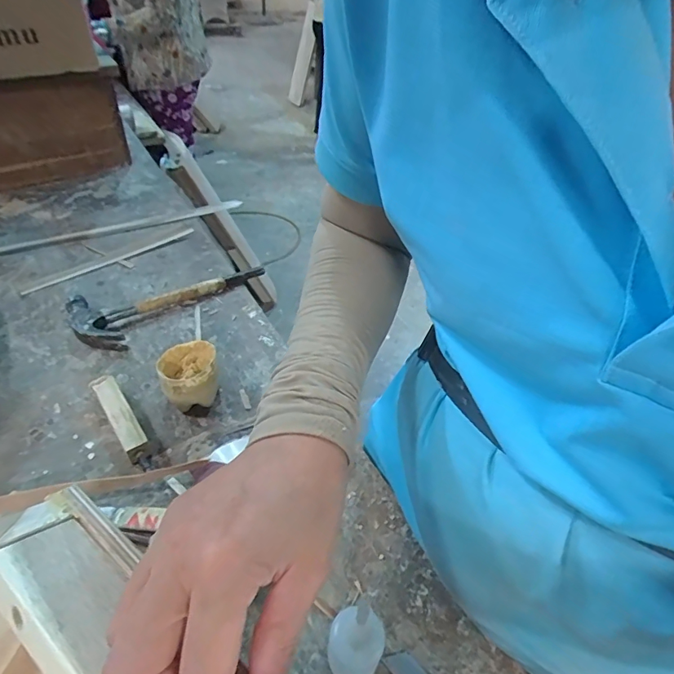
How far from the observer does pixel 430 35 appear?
17.7cm

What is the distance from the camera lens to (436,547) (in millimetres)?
298

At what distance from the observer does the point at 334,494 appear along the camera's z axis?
0.209 m

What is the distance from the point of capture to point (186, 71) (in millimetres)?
1586

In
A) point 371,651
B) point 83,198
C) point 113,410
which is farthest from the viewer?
point 83,198

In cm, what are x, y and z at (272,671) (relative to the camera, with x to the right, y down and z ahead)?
(-2.6, 13.4, 18.4)

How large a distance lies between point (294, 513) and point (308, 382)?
7.6 cm

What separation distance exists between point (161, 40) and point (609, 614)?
1767 millimetres

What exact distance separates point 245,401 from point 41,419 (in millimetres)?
192

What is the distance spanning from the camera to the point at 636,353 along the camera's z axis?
0.531ft

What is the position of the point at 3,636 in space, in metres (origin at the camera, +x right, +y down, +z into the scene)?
(-0.177, 0.159, 0.243)

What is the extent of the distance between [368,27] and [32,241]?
0.651 meters

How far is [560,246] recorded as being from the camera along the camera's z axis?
0.567 ft

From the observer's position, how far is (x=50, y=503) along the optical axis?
24.4 cm

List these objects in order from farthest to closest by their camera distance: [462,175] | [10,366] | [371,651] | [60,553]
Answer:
[10,366] > [371,651] > [60,553] > [462,175]

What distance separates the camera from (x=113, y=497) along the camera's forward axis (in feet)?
1.269

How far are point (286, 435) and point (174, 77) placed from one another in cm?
171.9

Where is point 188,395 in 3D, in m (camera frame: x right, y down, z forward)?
(-0.140, 0.055, 0.431)

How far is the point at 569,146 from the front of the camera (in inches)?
6.48

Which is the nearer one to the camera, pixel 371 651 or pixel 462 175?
pixel 462 175

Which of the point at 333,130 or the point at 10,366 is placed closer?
the point at 333,130

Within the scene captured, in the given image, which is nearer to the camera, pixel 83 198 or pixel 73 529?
pixel 73 529

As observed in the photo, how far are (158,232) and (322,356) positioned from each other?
528 millimetres
